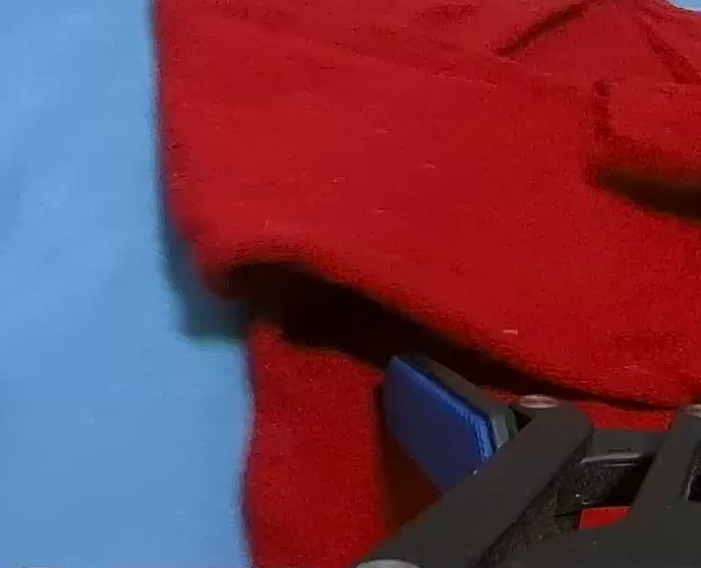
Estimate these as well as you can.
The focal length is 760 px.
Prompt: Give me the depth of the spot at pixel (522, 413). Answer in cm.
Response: Maybe 11 centimetres.

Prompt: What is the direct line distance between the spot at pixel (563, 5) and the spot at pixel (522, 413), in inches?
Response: Best guess: 9 inches.

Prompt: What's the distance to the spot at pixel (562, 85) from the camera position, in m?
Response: Roughly 0.24 metres from the viewpoint.

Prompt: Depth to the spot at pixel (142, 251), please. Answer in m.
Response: Around 0.16 metres.

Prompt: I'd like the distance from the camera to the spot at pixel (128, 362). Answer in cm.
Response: The spot at pixel (128, 362) sits about 14 centimetres away.

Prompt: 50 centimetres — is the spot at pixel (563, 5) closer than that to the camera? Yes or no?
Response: Yes.

